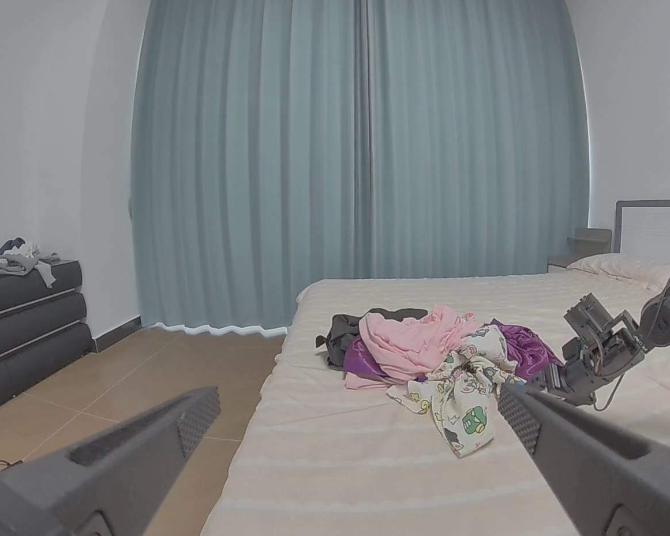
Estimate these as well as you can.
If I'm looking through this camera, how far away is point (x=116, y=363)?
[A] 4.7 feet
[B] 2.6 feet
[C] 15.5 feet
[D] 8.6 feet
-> A
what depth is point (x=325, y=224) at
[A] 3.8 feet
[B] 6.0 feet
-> B
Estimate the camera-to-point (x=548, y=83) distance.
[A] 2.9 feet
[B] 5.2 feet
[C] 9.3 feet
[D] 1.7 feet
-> B
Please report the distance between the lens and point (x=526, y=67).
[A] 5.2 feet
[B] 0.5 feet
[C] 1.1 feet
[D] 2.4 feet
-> A
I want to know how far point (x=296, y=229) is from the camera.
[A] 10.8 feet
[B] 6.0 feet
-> B
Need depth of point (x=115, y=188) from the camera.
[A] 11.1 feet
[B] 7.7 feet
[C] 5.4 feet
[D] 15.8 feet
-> C
